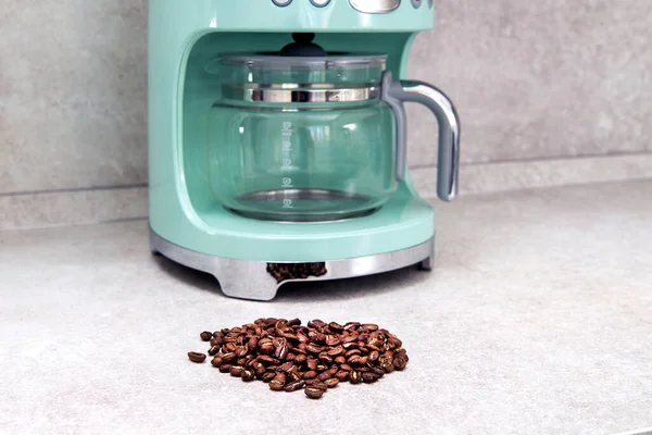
Next, the distance between the glass carafe at x=303, y=136 and the machine base at x=287, y=272. In m, please.
Around 0.114 meters.

At what distance from the camera does the spot at x=123, y=201 appear? In m, please.
It's about 1.288 meters away.

Give me the depth of the glass carafe. In m, please.
The glass carafe sits about 1.079 meters away.

The carafe lid is how far from the camera? In m, please.
1.046 meters.

